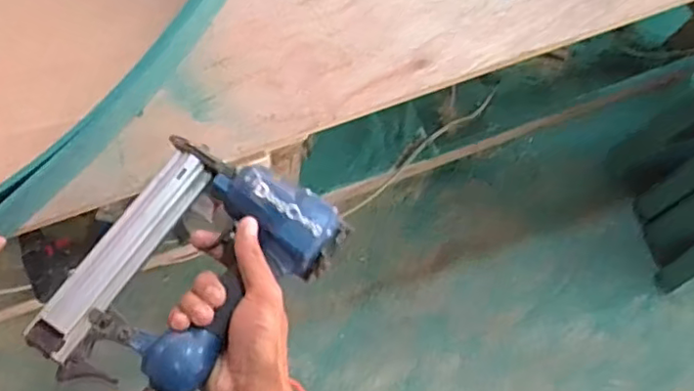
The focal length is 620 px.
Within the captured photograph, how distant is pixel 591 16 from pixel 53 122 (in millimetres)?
564

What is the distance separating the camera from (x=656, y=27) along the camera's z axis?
4.759ft

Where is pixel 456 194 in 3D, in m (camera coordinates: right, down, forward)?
(0.249, -0.005, 1.452)

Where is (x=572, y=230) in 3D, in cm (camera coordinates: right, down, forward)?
(50.2, 7.5, 144.9)

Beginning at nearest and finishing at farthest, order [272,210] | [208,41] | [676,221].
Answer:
[272,210] → [208,41] → [676,221]

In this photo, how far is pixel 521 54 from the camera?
651 mm

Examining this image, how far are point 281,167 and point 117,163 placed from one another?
0.400 metres

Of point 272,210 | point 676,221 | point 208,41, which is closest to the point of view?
point 272,210

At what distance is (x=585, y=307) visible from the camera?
4.618ft

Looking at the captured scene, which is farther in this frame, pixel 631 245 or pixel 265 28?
pixel 631 245

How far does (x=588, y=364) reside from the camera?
1.381m

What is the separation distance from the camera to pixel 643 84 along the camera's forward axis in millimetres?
1383

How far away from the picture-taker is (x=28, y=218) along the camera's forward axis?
549 millimetres

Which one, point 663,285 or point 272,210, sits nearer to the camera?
point 272,210

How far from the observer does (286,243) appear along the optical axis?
0.506 meters

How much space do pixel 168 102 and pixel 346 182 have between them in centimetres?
62.7

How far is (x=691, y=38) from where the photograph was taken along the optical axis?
1.436m

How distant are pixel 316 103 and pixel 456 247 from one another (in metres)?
0.865

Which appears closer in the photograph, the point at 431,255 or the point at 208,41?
the point at 208,41

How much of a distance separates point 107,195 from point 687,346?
1302 mm

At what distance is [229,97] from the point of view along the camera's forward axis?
1.998 feet

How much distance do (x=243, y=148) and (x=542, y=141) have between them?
1023 millimetres

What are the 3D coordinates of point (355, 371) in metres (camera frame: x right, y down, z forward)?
(0.015, 0.365, 1.318)
